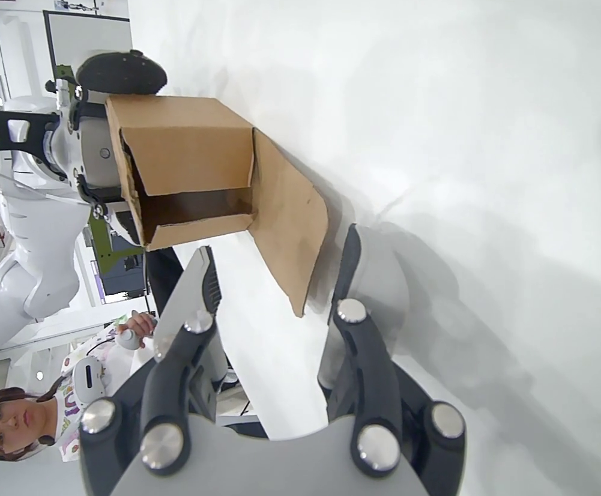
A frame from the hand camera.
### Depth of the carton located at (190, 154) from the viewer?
It's about 16.5 cm away.

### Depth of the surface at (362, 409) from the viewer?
It's about 6.6 cm away.

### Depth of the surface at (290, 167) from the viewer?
It's about 14.7 cm away.

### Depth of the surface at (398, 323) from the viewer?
It's about 8.6 cm away.

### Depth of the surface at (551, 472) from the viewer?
It's about 7.4 cm away.

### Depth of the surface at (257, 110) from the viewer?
It's about 17.8 cm away.

